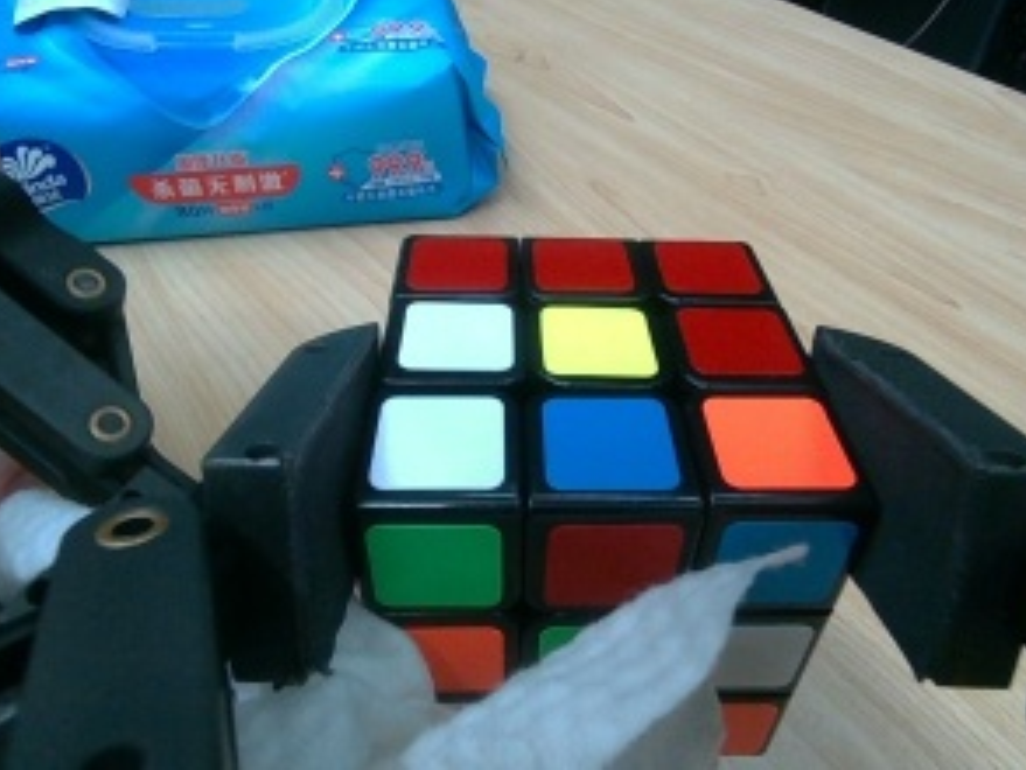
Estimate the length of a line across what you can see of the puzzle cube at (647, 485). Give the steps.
Actual span ≈ 5.4 cm
Endpoints: (372, 443), (870, 519)
Span in pixels = √((870 − 372)² + (519 − 443)²) = 504 px
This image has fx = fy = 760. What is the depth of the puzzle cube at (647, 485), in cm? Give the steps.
Depth = focal length × actual span ÷ span in pixels = 760 × 5.4 ÷ 504 = 8.1 cm
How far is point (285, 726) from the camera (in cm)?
7.4
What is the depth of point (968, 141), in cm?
36.7
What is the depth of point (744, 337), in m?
0.098
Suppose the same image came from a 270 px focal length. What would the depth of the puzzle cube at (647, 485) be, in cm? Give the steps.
Depth = focal length × actual span ÷ span in pixels = 270 × 5.4 ÷ 504 = 2.9 cm
